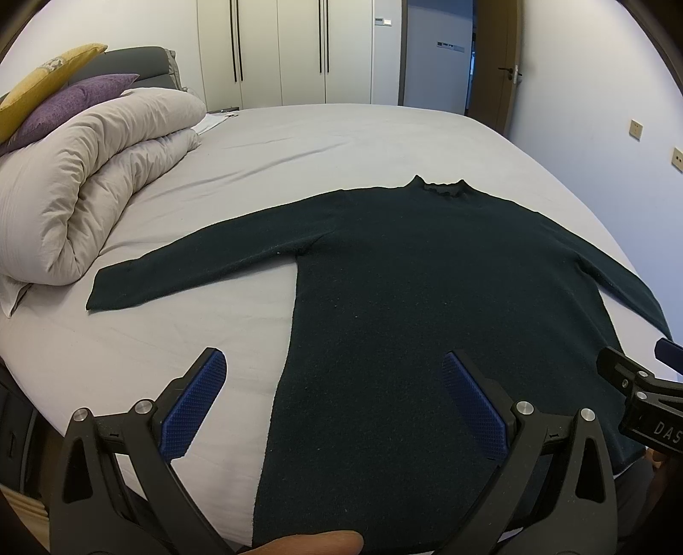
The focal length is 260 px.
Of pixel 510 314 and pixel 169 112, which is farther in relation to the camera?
pixel 169 112

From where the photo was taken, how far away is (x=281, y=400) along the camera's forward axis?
0.230 m

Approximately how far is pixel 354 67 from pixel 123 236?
233.2 cm

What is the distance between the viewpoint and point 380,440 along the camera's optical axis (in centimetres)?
20.8

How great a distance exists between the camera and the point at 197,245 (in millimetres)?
394

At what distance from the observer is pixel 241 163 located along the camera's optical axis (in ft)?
2.192

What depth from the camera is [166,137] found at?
2.309 feet

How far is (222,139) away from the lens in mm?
914

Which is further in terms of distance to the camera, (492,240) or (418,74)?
(418,74)

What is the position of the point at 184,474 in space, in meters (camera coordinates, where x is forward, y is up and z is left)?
(0.174, -0.190, 0.151)

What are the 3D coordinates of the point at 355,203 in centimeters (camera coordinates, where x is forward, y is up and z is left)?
(46.3, 14.1, -3.3)

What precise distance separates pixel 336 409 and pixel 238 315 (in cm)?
16.6

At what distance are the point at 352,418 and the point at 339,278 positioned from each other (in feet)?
0.571

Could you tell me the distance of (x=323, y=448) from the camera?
0.198m

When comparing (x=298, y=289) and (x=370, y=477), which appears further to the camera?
(x=298, y=289)

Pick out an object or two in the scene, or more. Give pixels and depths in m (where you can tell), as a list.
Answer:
- bed [384, 128]: 0.891 m
- wardrobe [278, 51]

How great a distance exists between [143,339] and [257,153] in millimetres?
656

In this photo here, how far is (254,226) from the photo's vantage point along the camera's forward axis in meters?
0.422
